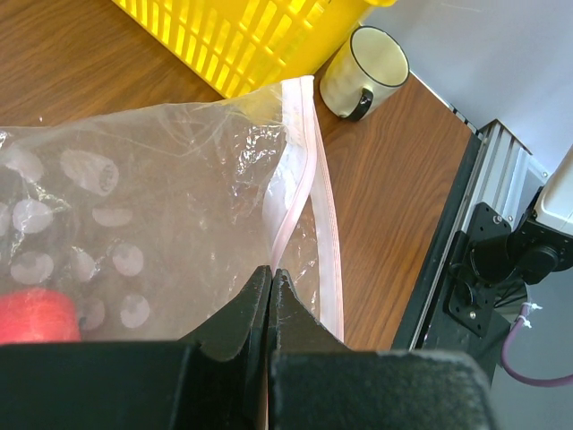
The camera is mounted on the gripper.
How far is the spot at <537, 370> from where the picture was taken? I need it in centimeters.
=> The depth is 47.3 cm.
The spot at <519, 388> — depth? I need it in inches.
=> I'd say 17.8 in.
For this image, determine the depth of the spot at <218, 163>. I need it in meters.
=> 0.336 m, roughly.
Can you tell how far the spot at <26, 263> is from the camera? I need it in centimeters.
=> 26.6 cm.
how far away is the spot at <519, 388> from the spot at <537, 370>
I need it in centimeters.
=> Around 4.7 cm.
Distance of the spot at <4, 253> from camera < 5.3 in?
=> No.
